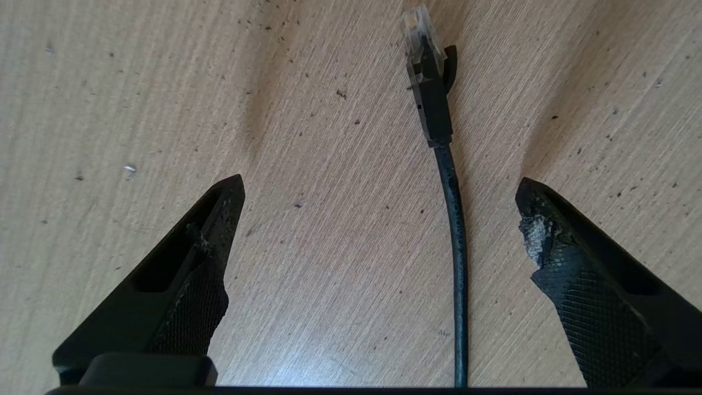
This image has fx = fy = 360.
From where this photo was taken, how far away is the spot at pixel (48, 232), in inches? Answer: Around 5.6 in.
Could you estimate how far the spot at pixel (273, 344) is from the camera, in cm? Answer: Around 15.3 cm.
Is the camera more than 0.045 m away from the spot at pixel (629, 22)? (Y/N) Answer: Y.
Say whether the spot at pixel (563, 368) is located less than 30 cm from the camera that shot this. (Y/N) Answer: Y.
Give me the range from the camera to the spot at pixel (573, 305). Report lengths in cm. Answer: Around 8.8 cm.
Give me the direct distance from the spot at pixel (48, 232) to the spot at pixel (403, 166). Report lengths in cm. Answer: Around 14.4 cm.
